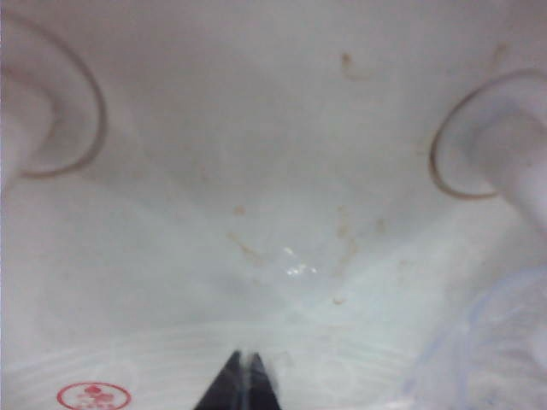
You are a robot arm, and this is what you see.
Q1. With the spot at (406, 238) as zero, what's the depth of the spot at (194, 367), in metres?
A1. around 0.028 m

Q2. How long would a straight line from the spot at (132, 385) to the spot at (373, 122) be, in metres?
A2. around 0.121 m

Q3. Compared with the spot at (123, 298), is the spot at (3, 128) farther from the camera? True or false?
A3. false

